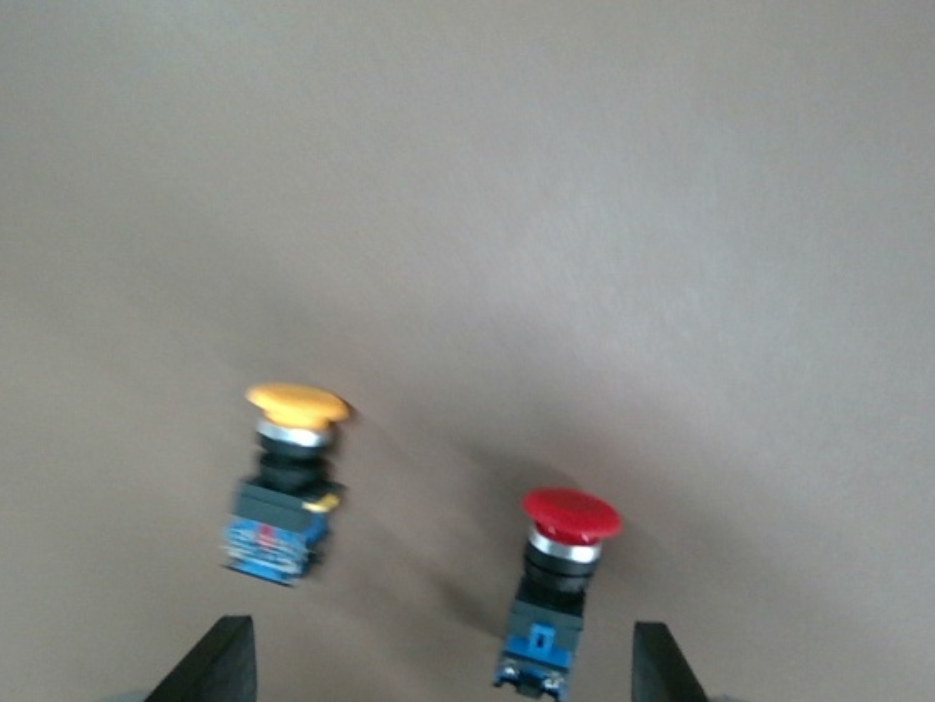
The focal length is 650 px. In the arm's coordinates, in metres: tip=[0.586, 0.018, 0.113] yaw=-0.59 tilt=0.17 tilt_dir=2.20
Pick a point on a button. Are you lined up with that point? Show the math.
Button: pixel (555, 584)
Where the gripper would land: (510, 523)
Error right in the image ≈ 0.021 m
Error up in the image ≈ -0.016 m
Image right, in the arm's axes = (cos(yaw), sin(yaw)) = (cos(-0.59), sin(-0.59)) = (0.831, -0.556)
Image up, in the arm's axes = (-sin(yaw), cos(yaw)) = (0.556, 0.831)
Move = error right × image right + error up × image up = 0.021 × (0.831, -0.556) + (-0.016) × (0.556, 0.831) = (0.009, -0.025) m
Goal = tip + move = (0.586, 0.018) + (0.009, -0.025) = (0.595, -0.007) m
Distance to move = √(0.009² + (-0.025)²) = 0.027 m
Lined up (within 0.02 m)? 0.027 ≥ 0.02, so no
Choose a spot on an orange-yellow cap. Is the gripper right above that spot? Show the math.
Orange-yellow cap: pixel (295, 406)
Where the gripper would land: (510, 523)
Error right in the image ≈ -0.083 m
Error up in the image ≈ 0.054 m
Image right, in the arm's axes = (cos(yaw), sin(yaw)) = (cos(-0.59), sin(-0.59)) = (0.831, -0.556)
Image up, in the arm's axes = (-sin(yaw), cos(yaw)) = (0.556, 0.831)
Move = error right × image right + error up × image up = -0.083 × (0.831, -0.556) + 0.054 × (0.556, 0.831) = (-0.039, 0.091) m
Goal = tip + move = (0.586, 0.018) + (-0.039, 0.091) = (0.547, 0.109) m
Distance to move = √((-0.039)² + 0.091²) = 0.099 m
Lined up (within 0.02 m)? 0.099 ≥ 0.02, so no
